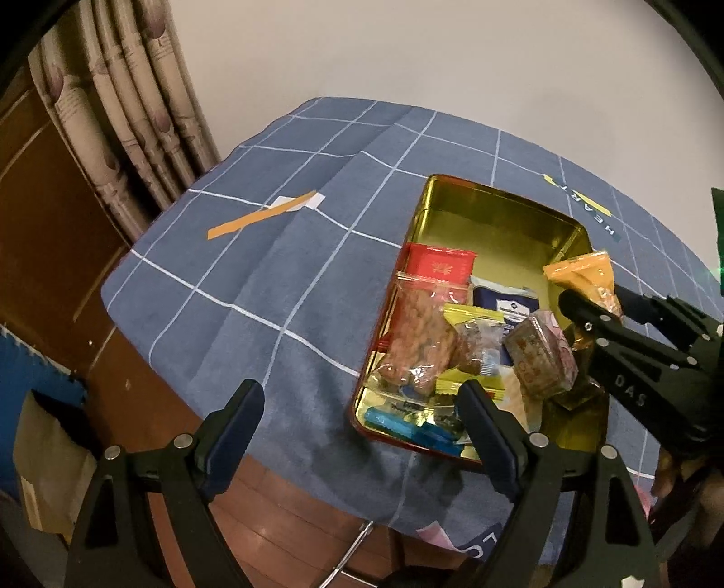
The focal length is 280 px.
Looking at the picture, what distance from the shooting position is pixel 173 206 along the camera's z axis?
31.9 cm

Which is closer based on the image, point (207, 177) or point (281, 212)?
point (281, 212)

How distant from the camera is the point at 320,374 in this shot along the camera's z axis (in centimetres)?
19.7

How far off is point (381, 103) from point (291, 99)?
24.6 centimetres

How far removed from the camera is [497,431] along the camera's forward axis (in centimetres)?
7.3

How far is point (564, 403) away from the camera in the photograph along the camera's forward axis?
159 millimetres

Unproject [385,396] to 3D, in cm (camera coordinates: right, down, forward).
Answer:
(1.5, 5.3, 15.8)

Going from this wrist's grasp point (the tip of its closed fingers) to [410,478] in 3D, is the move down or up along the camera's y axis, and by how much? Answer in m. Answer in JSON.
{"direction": "down", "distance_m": 0.080}

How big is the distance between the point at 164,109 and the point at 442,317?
0.967 metres

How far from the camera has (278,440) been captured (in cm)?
17.5

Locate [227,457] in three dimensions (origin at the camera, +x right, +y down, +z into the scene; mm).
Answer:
(-41, 46, 70)

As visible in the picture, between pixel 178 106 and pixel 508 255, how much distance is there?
976mm

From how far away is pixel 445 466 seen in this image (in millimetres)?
163

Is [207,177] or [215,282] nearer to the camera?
[215,282]

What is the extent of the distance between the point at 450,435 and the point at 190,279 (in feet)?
0.904

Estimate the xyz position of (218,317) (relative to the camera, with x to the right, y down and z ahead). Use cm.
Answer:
(-12.8, 0.9, 22.7)

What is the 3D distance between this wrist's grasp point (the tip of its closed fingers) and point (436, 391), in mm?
48

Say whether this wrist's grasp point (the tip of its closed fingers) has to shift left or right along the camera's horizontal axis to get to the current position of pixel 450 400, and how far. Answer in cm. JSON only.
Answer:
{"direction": "right", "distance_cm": 5.2}

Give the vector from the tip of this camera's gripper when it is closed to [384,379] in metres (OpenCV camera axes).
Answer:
(0.014, 0.007, 0.029)

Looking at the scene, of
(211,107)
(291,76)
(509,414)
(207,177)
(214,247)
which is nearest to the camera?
(509,414)

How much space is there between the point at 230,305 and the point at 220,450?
0.188 metres

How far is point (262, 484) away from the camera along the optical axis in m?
0.612

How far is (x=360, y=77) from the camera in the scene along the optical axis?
425 millimetres

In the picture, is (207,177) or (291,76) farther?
(291,76)

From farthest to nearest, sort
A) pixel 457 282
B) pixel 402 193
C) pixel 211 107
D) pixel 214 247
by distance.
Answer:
pixel 211 107
pixel 402 193
pixel 214 247
pixel 457 282

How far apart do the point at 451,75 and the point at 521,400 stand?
521 mm

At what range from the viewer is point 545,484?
0.158ft
